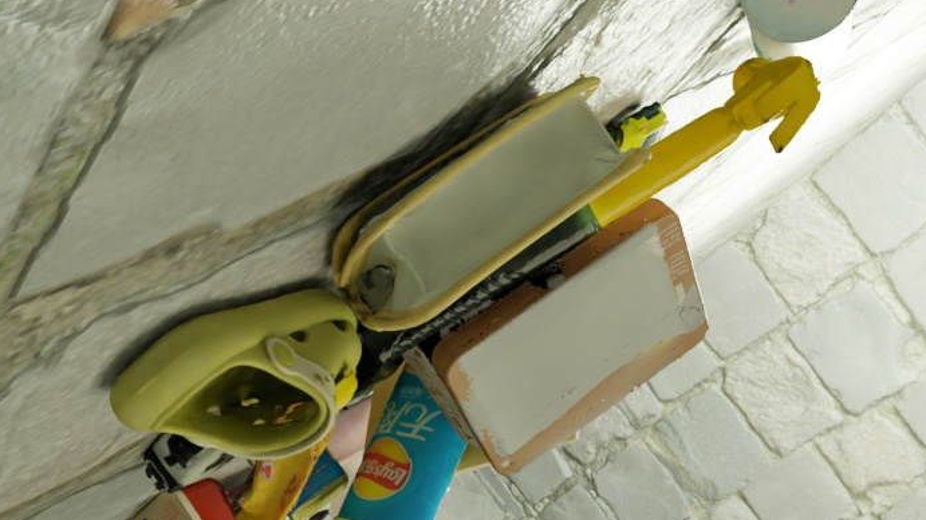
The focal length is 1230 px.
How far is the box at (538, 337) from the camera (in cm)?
80.9
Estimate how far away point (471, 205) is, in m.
0.65
